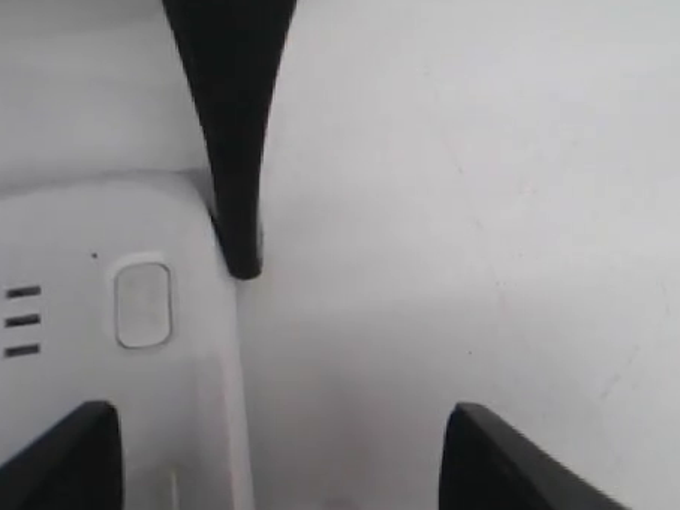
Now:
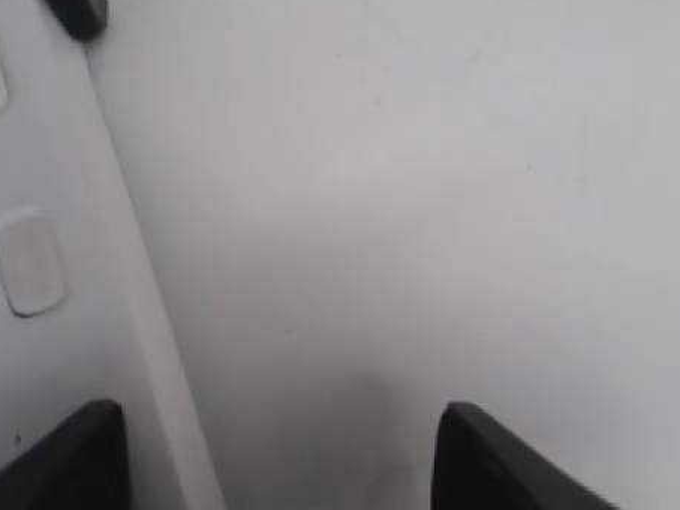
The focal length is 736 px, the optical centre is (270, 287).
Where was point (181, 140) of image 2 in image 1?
[309, 392]
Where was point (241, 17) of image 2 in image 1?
[391, 287]
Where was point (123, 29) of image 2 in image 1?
[274, 268]
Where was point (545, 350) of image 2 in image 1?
out of view
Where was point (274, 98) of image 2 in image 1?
[409, 375]
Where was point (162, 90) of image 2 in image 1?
[300, 338]
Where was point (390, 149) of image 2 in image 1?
hidden
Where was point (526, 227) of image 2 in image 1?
out of view
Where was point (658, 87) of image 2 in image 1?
out of view
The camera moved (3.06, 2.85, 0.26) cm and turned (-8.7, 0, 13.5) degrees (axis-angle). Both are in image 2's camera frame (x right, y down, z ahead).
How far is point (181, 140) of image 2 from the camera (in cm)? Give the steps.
Same point in image 1: (309, 392)
Lens distortion: small
With the camera's turn undone = (309, 392) rotated by (8.7, 0, -13.5) degrees = (319, 269)
Shift in x = 319 - 181 = 138 px
Pixels from centre = 319 - 270 = 49 px
Depth = (focal length · move right - pixels from centre · move ahead) / shift = (736 · 3.06 - 49 · 0.26) / 138 = (2252.16 - 12.74) / 138 = 2239.42 / 138 = 16.2 cm
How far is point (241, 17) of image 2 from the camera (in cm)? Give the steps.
Same point in image 1: (391, 287)
Lens distortion: small
With the camera's turn undone = (391, 287) rotated by (8.7, 0, -13.5) degrees = (376, 147)
Shift in x = 376 - 241 = 135 px
Pixels from centre = 376 - 270 = 106 px
Depth = (focal length · move right - pixels from centre · move ahead) / shift = (736 · 3.06 - 106 · 0.26) / 135 = (2252.16 - 27.56) / 135 = 2224.6 / 135 = 16.5 cm
